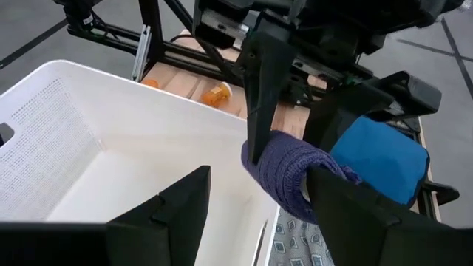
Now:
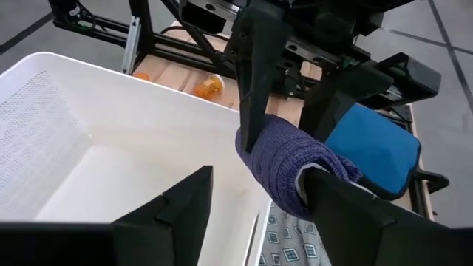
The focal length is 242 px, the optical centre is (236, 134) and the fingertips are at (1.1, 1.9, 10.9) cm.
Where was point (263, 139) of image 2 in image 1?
[269, 149]
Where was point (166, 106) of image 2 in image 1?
[176, 113]
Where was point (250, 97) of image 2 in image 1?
[257, 113]
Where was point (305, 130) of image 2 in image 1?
[309, 142]
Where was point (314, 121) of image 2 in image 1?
[318, 133]
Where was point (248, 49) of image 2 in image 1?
[257, 66]
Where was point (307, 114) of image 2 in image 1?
[311, 127]
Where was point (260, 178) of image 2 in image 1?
[267, 184]
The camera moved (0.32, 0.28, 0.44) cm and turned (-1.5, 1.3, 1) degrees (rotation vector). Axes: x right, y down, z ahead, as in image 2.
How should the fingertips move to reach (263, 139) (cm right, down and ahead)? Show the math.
In image 1: (269, 149)
Lens distortion: small
Corrected for the turn = (269, 149) rotated by (1.5, -1.3, -1) degrees = (264, 142)
Shift in y = 142 - 139 = 3 px, too small to triangulate
Estimated depth ≈ 14.2 cm
Right of the camera = (x - centre x) × depth / focal length = (263 - 236) × 14.2 / 242 = 1.6 cm
Down from the camera = (y - centre y) × depth / focal length = (139 - 134) × 14.2 / 242 = 0.3 cm
Offset = (right, down, depth) - fingertips = (1.6, 0.3, 14.2) - (1.1, 1.9, 10.9) = (0.5, -1.6, 3.3) cm
Between the fingers? no
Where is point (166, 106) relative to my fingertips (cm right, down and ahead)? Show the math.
In image 1: (176, 113)
Lens distortion: small
Corrected for the turn = (176, 113) rotated by (1.5, -1.3, -1) degrees = (170, 108)
Shift in x = 170 - 166 = 4 px, too small to triangulate
Estimated depth ≈ 34.7 cm
Right of the camera = (x - centre x) × depth / focal length = (166 - 236) × 34.7 / 242 = -10.0 cm
Down from the camera = (y - centre y) × depth / focal length = (106 - 134) × 34.7 / 242 = -4.0 cm
Offset = (right, down, depth) - fingertips = (-10.0, -4.0, 34.7) - (1.1, 1.9, 10.9) = (-11.1, -5.9, 23.8) cm
Between the fingers? no
